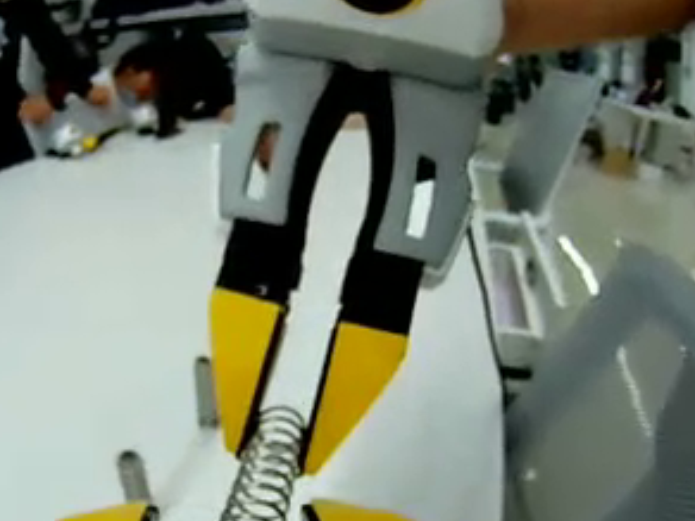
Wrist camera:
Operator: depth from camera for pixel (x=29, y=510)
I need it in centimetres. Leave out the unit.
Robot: 24.2
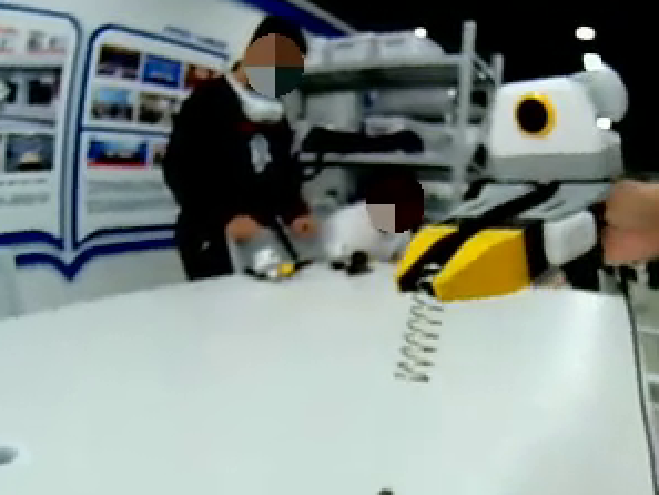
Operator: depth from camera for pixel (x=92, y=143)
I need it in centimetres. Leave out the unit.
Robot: 209.5
